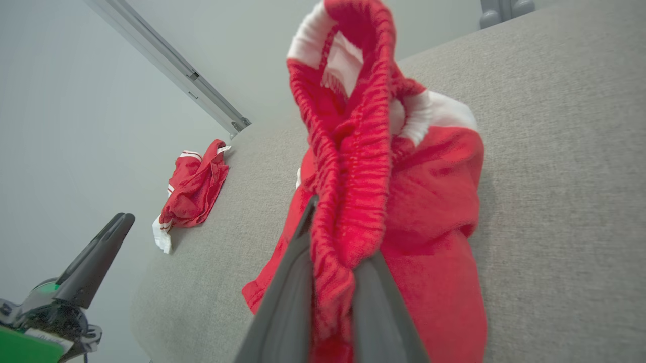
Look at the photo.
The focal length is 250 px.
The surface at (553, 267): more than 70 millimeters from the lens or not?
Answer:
Yep.
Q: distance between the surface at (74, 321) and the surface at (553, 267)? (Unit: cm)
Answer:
34.4 centimeters.
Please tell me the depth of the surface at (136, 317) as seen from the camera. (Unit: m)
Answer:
0.404 meters.
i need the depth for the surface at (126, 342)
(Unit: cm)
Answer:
69.1 centimeters.
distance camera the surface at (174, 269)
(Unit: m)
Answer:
0.388 meters.
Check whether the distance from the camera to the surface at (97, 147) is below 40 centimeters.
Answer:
Nope.
